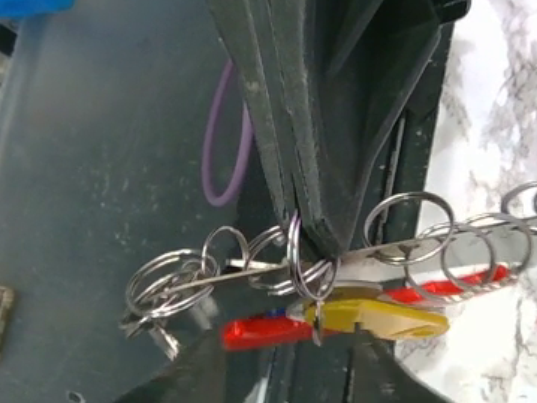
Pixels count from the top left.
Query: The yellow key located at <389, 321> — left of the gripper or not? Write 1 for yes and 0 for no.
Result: 0
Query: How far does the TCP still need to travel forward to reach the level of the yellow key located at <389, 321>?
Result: 14mm along the approach axis.
